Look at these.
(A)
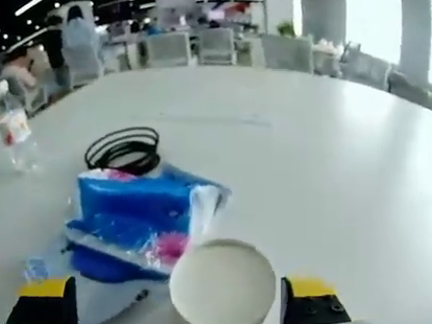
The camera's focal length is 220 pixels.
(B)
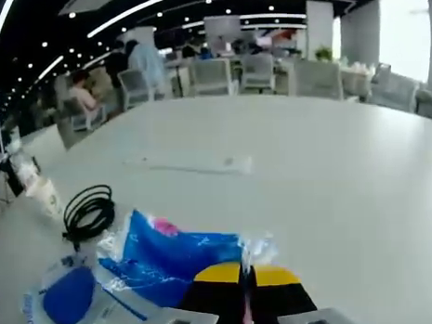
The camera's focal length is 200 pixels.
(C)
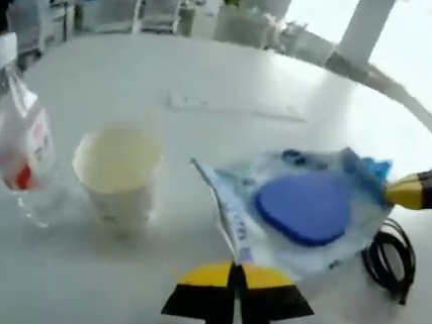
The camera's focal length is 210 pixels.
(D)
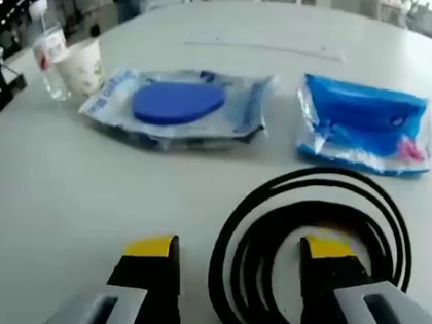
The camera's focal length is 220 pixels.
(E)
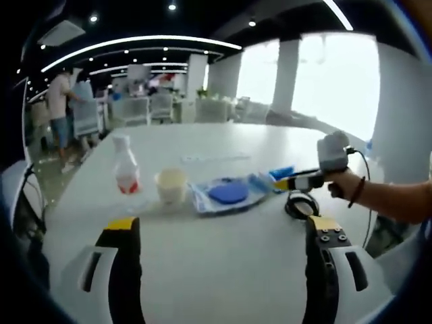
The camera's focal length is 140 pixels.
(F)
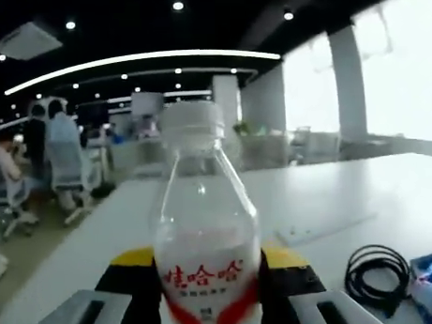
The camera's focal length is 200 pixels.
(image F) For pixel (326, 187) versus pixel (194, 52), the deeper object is pixel (194, 52).
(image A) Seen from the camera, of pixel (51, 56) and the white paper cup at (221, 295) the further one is pixel (51, 56).
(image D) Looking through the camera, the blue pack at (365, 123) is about 6.2 in away.
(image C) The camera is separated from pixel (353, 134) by 18.2 in.
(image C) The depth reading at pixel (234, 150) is 12.0 in.
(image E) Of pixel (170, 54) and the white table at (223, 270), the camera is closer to the white table at (223, 270).
